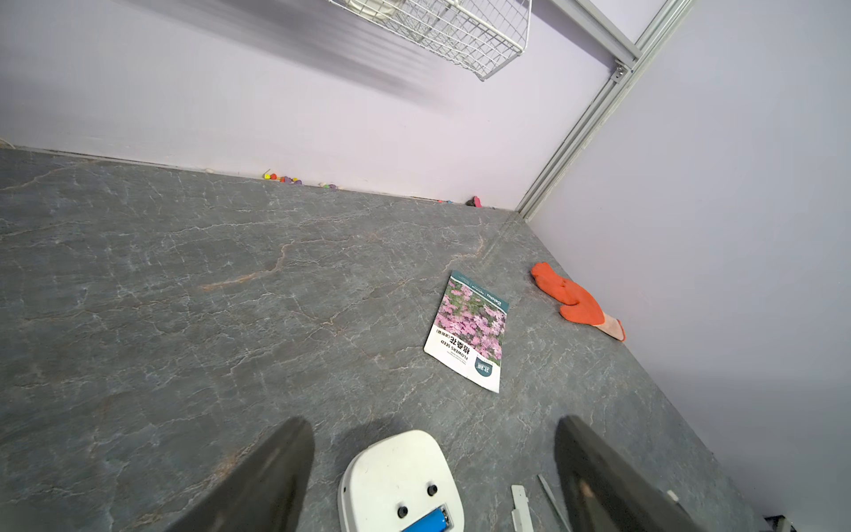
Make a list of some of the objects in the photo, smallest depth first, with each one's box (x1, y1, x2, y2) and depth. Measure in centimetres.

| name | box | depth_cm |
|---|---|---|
| white plastic device | [338, 430, 464, 532] | 24.1 |
| flower seed packet | [424, 271, 509, 393] | 42.3 |
| thin metal rod | [552, 0, 638, 68] | 51.1 |
| orange glove | [531, 262, 625, 341] | 60.8 |
| thin metal rod | [517, 0, 693, 221] | 73.4 |

